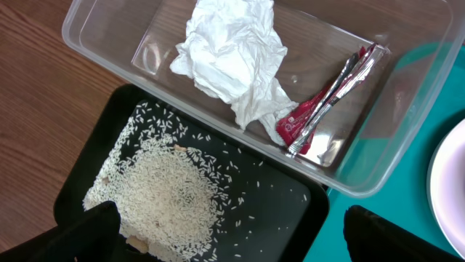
Query: The black tray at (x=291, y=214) — how far ahead of the fingertips along the approach axis? Tell me briefly.
Result: 0.136m more.
Query: The tissue — how far ahead of the fingertips along the approach axis? Tell me briefly.
Result: 0.211m more.
Query: The white bowl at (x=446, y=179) — how far ahead of the fingertips along the approach axis? Tell me briefly.
Result: 0.128m more.
Query: Relative to the gripper, how far over to the left or right is the black tray? Tell me briefly.
Result: Around 0.069m to the right.
Query: What left-right shift would put the TCP in line with the white bowl? Tell me briefly.
Result: Around 0.224m to the right.
